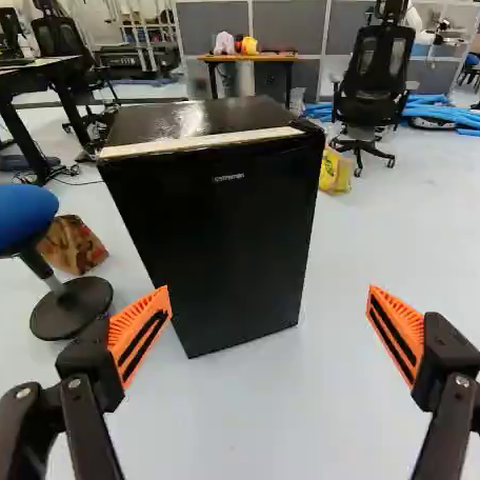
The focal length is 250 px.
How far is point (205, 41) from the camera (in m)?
2.722
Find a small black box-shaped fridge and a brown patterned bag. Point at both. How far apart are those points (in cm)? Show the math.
Small black box-shaped fridge: pixel (219, 222), depth ~ 58.1 cm
Brown patterned bag: pixel (73, 244), depth ~ 115.3 cm
Offset across the image ~ 78.8 cm
Depth offset = 115.3 - 58.1 = 57.2 cm
Distance = sqrt(offset across the image**2 + depth offset**2) = sqrt(78.8**2 + 57.2**2) = 97.4 cm
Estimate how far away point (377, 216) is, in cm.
158.6
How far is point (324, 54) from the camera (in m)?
2.806
